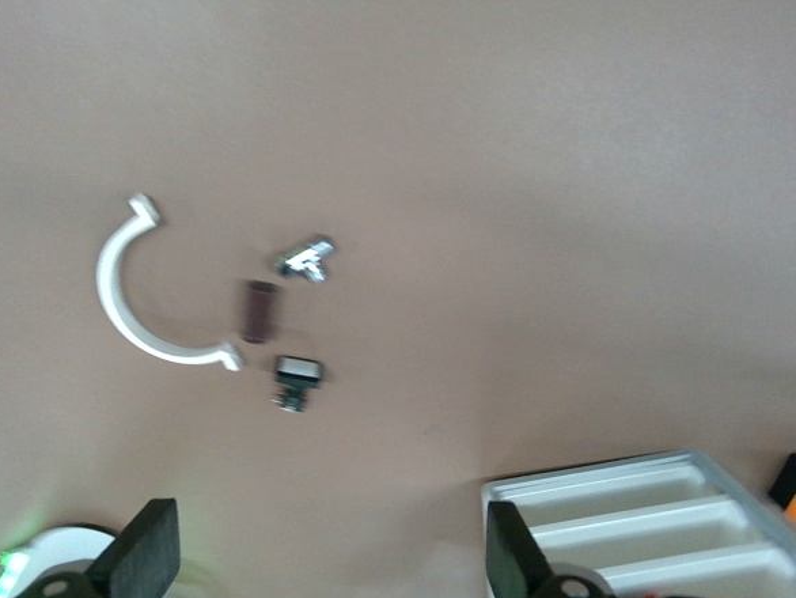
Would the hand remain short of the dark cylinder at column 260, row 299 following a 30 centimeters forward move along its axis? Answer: yes
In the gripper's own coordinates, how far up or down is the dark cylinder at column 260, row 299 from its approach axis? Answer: Up 6.2 centimeters
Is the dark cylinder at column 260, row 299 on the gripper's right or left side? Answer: Left!
